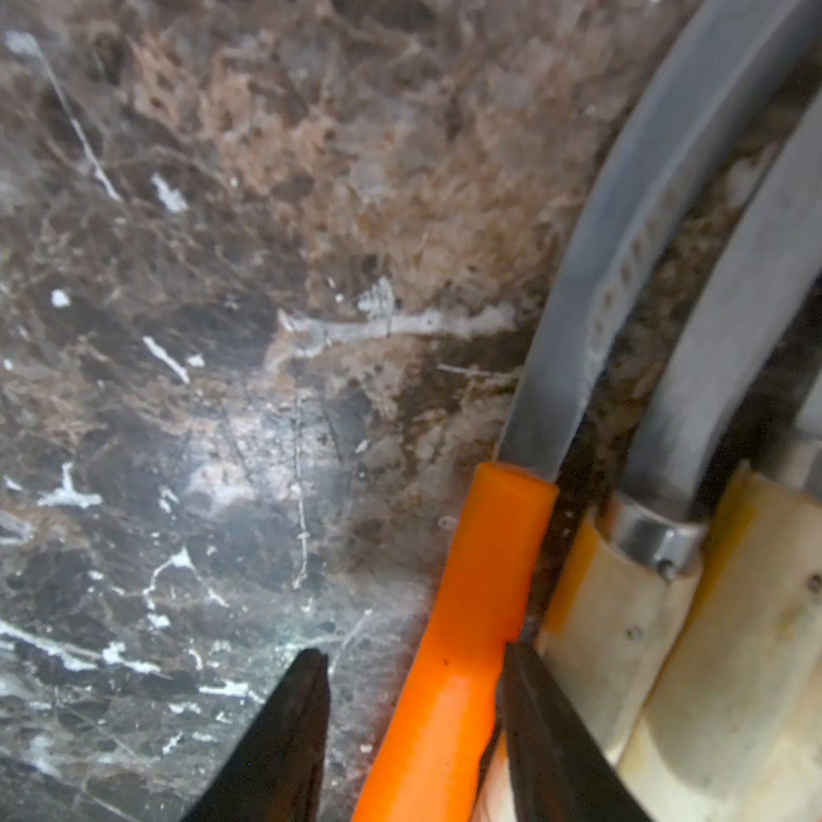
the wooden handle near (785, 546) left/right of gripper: Right
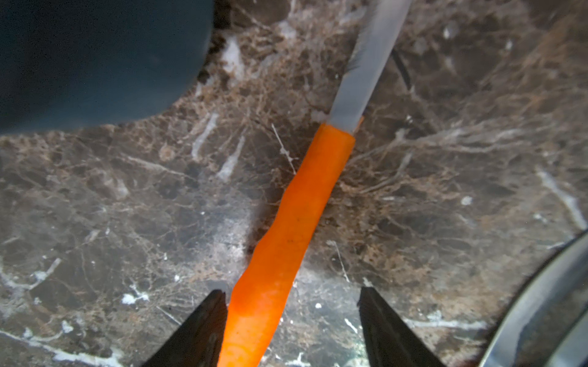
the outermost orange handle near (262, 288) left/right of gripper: Left
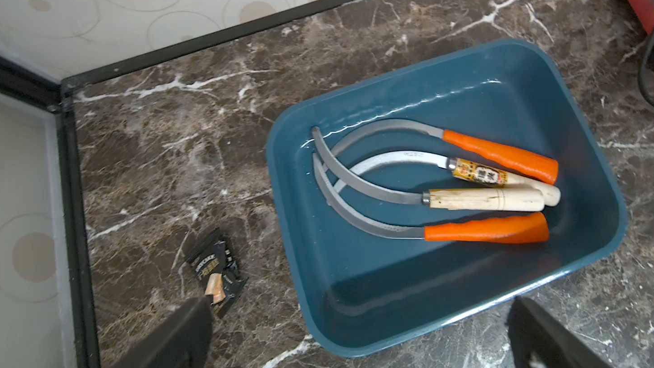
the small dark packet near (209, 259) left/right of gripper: Left
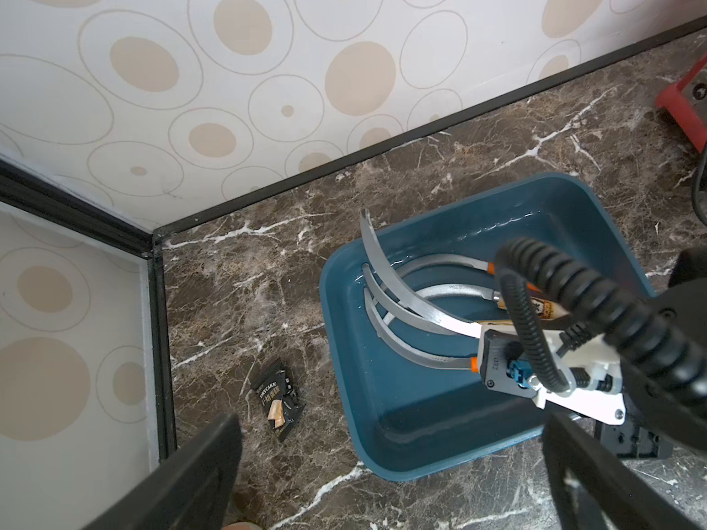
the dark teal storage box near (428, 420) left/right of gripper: Right
